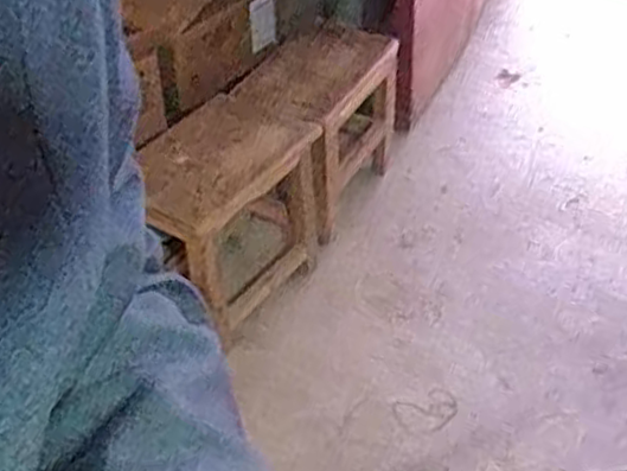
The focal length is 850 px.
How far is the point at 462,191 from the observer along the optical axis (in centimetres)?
157.9

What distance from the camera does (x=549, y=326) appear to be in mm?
1321

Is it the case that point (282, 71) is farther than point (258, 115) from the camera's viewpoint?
Yes

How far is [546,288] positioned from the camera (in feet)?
4.520

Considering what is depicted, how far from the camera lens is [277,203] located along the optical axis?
1.357m

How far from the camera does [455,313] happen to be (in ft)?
4.372

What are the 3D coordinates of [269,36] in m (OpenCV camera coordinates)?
(-0.080, -0.364, 1.537)

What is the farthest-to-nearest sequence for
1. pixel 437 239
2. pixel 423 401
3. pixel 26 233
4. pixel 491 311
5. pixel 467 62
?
1. pixel 467 62
2. pixel 437 239
3. pixel 491 311
4. pixel 423 401
5. pixel 26 233

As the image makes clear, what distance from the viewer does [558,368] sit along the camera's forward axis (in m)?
1.272

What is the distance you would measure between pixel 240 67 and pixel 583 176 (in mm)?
669

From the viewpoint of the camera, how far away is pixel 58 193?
0.232 metres

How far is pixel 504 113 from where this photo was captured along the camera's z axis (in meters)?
1.757

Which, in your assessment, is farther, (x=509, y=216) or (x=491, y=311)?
(x=509, y=216)

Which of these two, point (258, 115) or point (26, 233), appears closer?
point (26, 233)

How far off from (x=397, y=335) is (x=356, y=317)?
0.077 metres

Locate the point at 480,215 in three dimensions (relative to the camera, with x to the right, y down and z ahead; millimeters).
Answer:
(296, -36, 1522)

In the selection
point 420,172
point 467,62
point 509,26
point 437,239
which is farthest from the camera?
point 509,26

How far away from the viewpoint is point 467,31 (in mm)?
1940

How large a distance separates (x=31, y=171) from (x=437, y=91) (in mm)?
1798

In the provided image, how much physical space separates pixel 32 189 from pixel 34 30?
44mm

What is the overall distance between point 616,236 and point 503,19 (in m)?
0.975

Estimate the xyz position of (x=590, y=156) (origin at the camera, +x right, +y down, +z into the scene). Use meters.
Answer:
(0.529, -0.153, 1.643)

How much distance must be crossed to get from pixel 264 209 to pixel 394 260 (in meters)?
0.229
